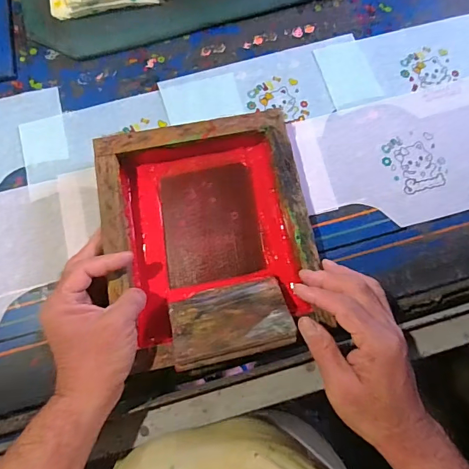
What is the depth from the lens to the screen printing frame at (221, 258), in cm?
44.7
